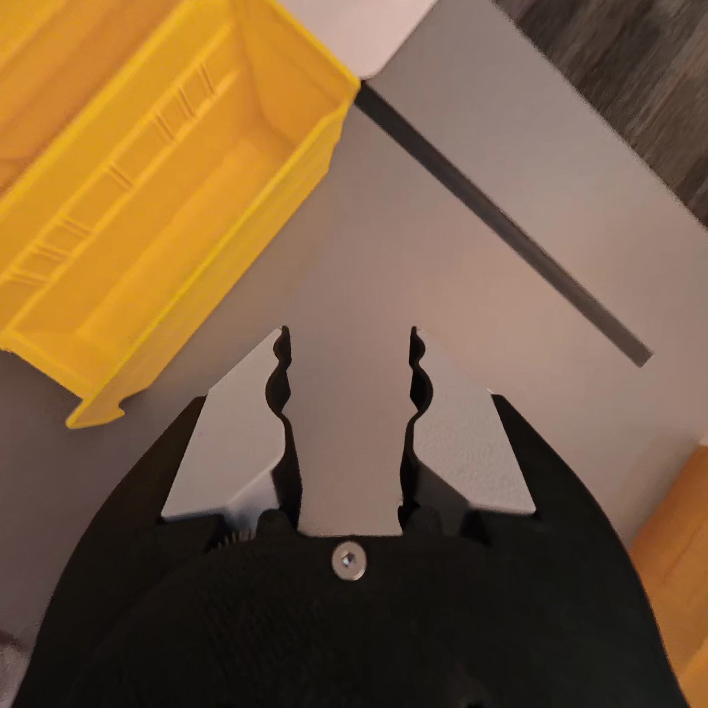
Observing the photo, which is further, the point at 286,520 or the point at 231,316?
the point at 231,316

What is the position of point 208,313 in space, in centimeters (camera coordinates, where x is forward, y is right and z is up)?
(27.1, -13.3, 3.7)

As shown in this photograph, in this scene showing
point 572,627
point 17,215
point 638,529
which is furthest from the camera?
point 638,529

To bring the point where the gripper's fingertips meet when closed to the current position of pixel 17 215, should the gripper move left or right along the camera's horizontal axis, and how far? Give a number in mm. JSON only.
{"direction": "left", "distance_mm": 194}

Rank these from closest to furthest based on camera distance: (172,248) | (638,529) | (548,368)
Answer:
(172,248) → (548,368) → (638,529)

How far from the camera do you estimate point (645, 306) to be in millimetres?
346

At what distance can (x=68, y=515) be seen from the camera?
0.267 metres

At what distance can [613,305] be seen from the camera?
340mm

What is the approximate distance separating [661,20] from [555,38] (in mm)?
464

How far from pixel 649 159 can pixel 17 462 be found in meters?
1.885

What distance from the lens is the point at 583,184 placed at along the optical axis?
32.9 cm

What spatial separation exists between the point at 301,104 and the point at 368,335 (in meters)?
0.199

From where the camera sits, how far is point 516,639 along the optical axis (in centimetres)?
4.2

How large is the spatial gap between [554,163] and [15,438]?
0.589 m

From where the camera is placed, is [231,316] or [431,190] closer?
[231,316]

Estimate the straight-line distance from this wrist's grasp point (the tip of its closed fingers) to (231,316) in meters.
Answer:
0.175

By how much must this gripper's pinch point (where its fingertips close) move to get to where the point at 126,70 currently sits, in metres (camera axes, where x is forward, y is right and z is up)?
(0.020, -0.131, 0.152)

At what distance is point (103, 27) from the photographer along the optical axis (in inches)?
7.55

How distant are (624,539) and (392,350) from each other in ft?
1.197

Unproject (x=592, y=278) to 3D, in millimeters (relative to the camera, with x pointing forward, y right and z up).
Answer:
(335, 269, 85)

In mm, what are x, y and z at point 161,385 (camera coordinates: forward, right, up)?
(275, -179, -29)

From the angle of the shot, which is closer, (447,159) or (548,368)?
(447,159)

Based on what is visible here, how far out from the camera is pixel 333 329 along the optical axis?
29.7 centimetres

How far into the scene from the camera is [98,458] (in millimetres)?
269

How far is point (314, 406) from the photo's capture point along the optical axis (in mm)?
296

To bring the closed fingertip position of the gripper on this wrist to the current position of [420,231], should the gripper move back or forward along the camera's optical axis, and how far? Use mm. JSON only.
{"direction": "forward", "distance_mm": 153}

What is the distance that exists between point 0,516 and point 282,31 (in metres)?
0.443
